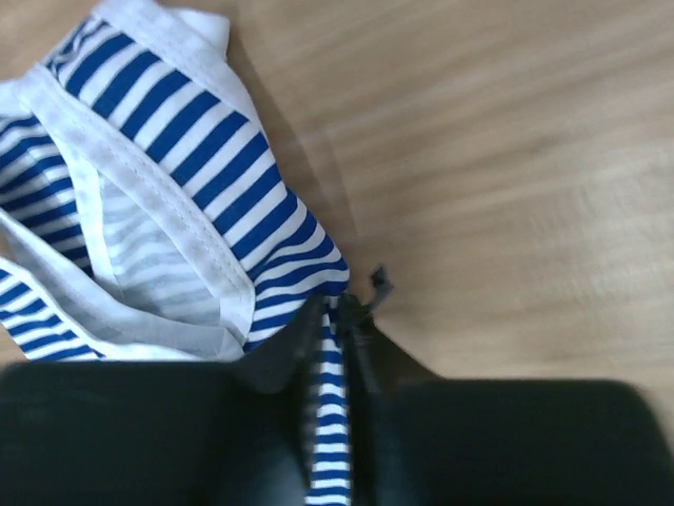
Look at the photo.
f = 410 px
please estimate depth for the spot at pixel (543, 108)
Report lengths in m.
0.11 m

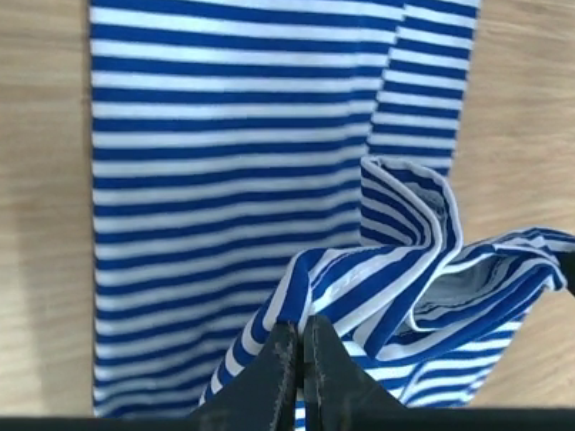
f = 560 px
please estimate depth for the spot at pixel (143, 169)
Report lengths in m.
0.20 m

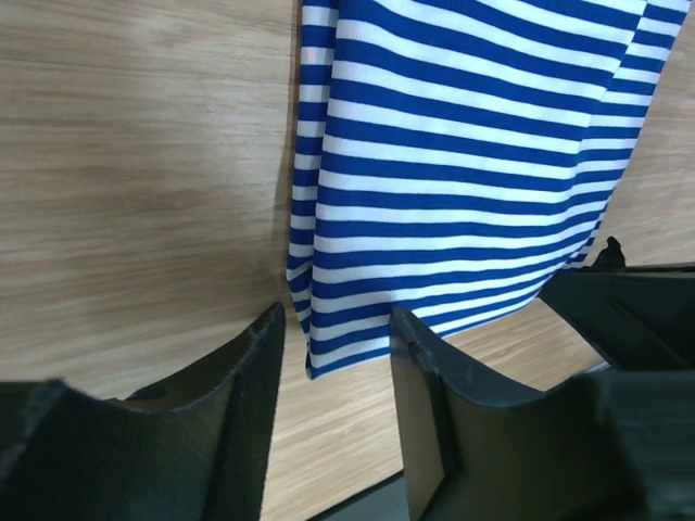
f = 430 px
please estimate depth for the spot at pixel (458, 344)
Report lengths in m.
0.23 m

